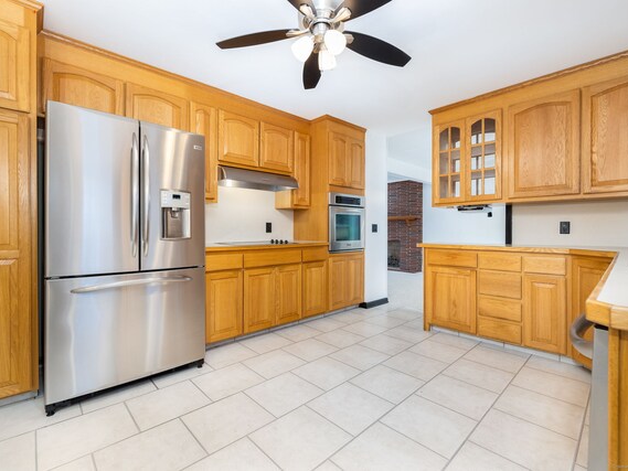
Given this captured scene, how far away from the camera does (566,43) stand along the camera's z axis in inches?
85.8

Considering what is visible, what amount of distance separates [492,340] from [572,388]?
794 millimetres

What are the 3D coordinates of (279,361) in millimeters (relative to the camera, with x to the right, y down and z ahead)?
(-274, 1010, 2472)

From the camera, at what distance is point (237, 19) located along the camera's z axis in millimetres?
1975

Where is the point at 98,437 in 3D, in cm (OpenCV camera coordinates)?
(-109, 102, 156)

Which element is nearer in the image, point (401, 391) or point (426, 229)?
point (401, 391)

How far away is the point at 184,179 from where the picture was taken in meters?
2.25

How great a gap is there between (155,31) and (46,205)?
134cm

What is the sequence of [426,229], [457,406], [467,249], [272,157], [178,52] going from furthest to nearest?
[426,229], [272,157], [467,249], [178,52], [457,406]

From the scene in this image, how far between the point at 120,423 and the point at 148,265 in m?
0.92

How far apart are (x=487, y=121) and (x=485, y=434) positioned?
270cm

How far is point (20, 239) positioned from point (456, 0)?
2884mm

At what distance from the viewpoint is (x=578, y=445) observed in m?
1.50

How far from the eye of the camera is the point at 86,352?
1868mm

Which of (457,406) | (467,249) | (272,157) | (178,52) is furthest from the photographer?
(272,157)

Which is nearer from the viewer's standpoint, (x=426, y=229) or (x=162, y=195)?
(x=162, y=195)

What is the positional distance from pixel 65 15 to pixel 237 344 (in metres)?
2.71

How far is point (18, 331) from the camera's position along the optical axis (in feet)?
5.94

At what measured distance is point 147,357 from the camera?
82.5 inches

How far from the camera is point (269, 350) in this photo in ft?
8.88

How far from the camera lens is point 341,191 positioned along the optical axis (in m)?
3.83

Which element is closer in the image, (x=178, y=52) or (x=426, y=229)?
(x=178, y=52)

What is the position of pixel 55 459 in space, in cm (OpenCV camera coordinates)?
(-117, 102, 141)
